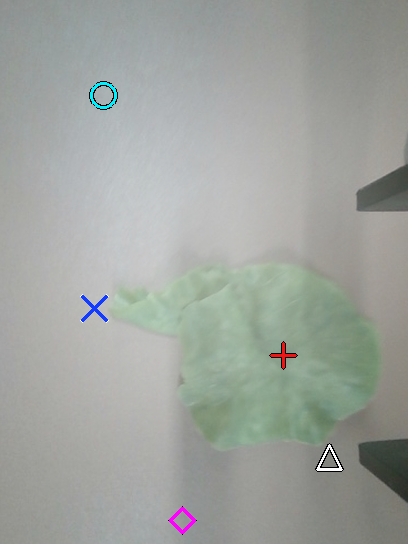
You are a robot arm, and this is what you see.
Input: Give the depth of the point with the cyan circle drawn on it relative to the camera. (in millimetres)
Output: 229 millimetres
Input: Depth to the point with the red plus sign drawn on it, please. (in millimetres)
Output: 237 millimetres
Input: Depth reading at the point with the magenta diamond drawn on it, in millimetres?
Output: 235 millimetres
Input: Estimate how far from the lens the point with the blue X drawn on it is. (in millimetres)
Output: 230 millimetres
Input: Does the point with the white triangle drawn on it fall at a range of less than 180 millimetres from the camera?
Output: no
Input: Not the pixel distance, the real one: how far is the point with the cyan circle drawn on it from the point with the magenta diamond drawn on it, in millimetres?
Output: 236 millimetres
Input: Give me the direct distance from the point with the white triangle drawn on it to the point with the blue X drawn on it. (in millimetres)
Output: 160 millimetres
